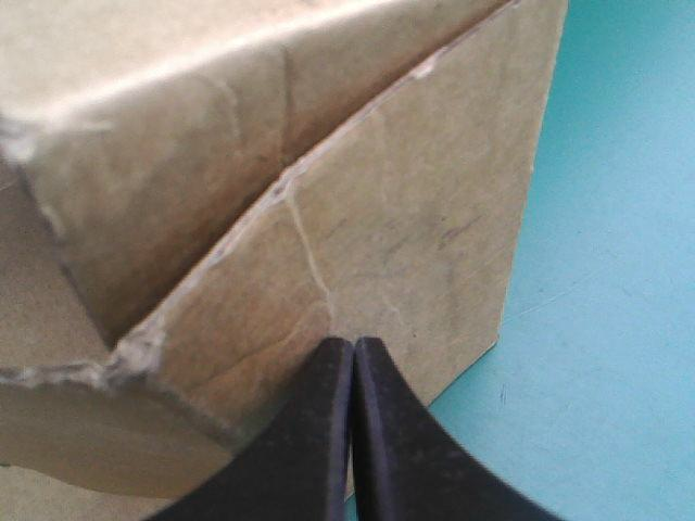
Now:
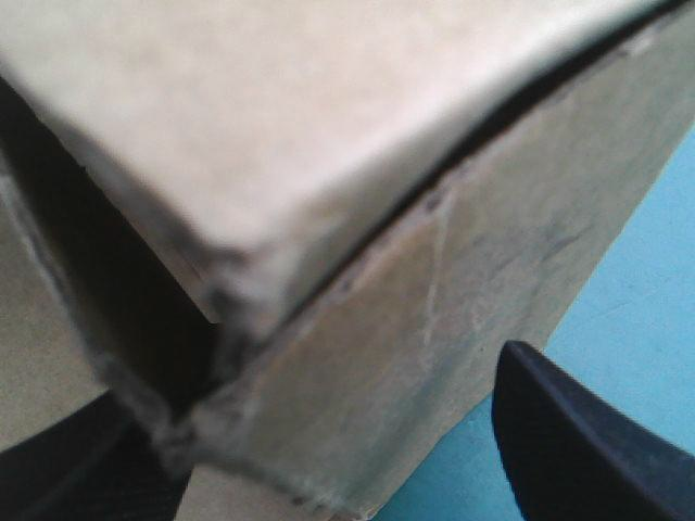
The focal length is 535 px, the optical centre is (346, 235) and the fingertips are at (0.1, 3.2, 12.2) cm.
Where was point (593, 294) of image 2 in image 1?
[519, 288]
